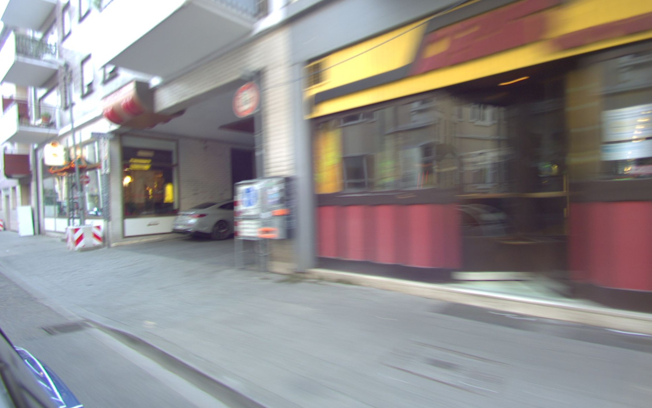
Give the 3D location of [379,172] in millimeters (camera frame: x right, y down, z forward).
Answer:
(969, -553, 6333)

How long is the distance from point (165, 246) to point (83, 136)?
5986 millimetres

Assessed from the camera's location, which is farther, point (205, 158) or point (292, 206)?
point (205, 158)

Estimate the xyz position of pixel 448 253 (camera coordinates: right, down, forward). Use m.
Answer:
(1.59, 0.62, 4.54)

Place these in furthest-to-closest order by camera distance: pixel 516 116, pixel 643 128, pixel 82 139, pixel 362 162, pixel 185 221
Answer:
1. pixel 82 139
2. pixel 185 221
3. pixel 362 162
4. pixel 516 116
5. pixel 643 128

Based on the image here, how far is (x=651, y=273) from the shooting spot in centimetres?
326

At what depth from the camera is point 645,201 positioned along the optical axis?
10.8ft

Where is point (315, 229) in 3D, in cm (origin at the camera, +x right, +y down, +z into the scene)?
(-18, 43, 595)

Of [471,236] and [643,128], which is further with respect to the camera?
[471,236]

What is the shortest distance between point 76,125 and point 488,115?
14.3 m

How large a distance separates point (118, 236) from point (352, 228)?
9848 mm

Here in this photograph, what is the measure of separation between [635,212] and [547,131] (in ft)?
21.5

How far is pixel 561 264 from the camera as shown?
3.95 m

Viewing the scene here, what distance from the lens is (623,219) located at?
3.39 m

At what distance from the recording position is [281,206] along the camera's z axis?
19.0 feet

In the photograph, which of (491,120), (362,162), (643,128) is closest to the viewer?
(643,128)

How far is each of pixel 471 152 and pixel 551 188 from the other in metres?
4.62

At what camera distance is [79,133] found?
13.3m

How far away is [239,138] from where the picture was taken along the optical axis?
48.7 ft

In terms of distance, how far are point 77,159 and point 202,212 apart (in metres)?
5.93

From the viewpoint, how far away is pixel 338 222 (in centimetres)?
561

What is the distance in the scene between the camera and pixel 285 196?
19.1ft

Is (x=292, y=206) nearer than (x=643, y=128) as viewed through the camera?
No
